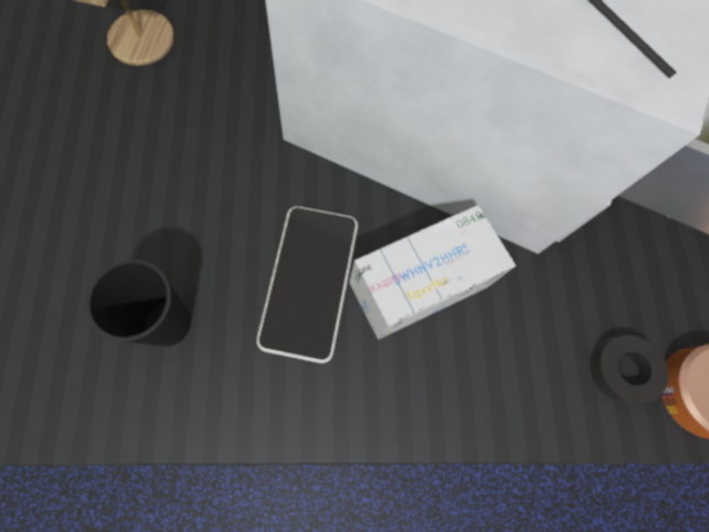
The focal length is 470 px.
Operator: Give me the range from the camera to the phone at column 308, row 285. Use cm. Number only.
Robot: 47.7
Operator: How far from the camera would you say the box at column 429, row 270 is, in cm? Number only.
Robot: 41.9
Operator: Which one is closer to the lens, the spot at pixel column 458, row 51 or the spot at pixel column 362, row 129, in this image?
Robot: spot at pixel column 458, row 51
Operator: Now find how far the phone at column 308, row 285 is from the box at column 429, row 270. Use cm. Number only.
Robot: 12.7
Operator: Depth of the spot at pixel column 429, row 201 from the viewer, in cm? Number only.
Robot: 51.6
